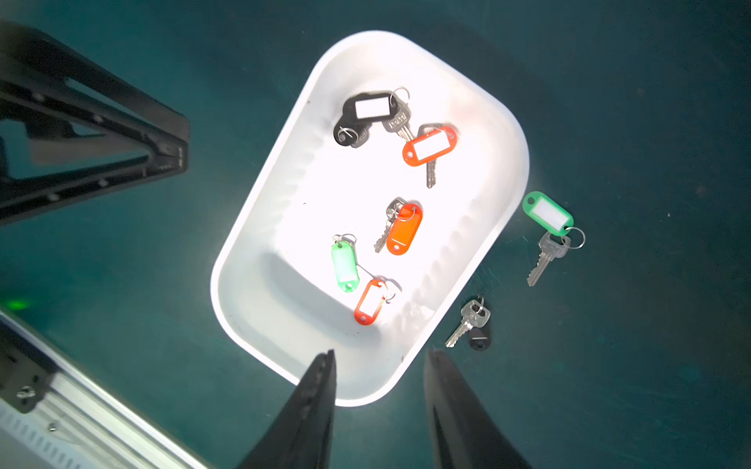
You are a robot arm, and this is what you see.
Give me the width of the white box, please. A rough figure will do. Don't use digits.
one hundred sixty-four millimetres
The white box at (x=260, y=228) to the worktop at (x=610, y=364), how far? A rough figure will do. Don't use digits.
three hundred forty-eight millimetres
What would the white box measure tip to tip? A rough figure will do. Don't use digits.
two hundred forty-seven millimetres
